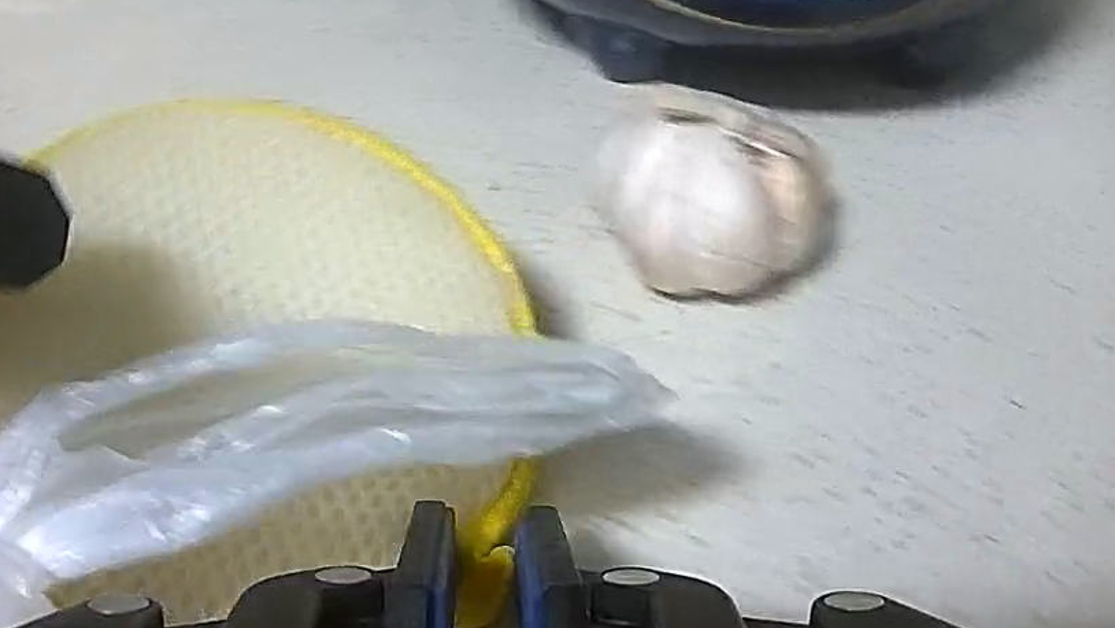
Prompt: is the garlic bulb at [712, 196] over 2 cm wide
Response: Yep

